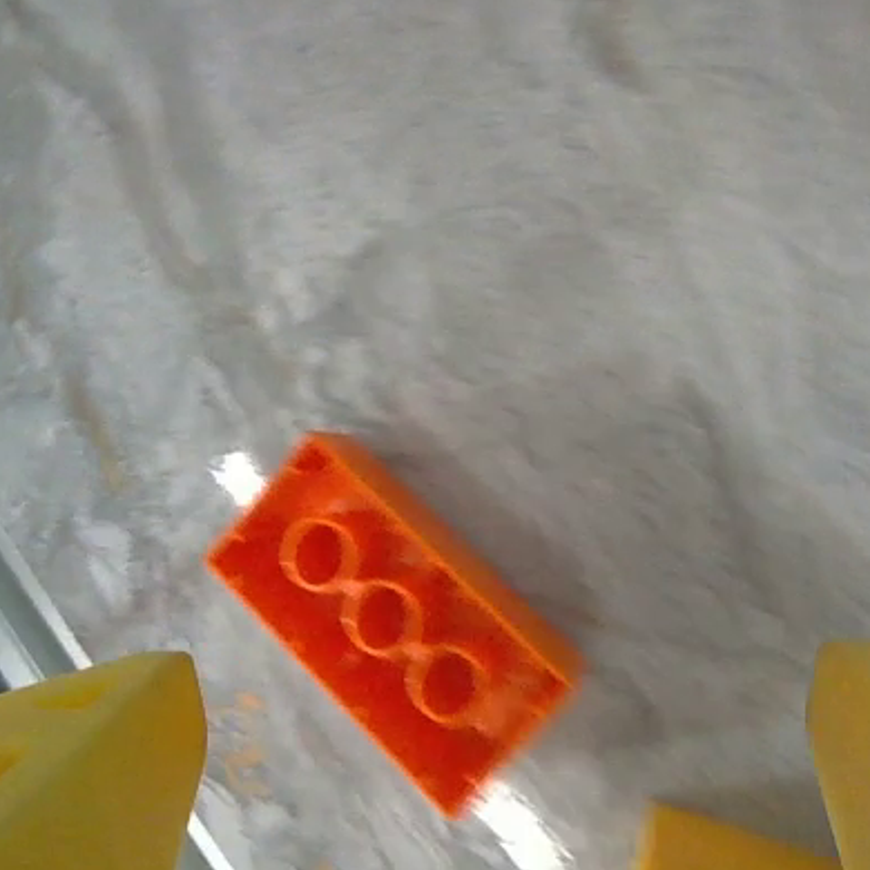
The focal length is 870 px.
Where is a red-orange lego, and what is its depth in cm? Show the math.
Position in the image: (400, 623)
Opposite edges: (264, 494), (521, 742)
Size in the image = √((521 - 264)² + (742 - 494)²) = 357 px
Physical size ≈ 6.2 cm
Distance from the camera = focal length · physical size / size in the image = 870 · 6.2 / 357 = 15.1 cm
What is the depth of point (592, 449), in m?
0.168
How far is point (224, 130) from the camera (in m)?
0.192
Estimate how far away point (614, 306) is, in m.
0.170
